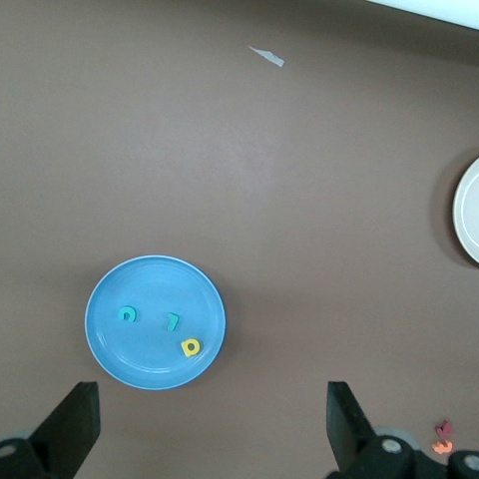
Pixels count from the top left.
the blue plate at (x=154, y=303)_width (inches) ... 7.8
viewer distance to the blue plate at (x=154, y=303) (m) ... 0.570
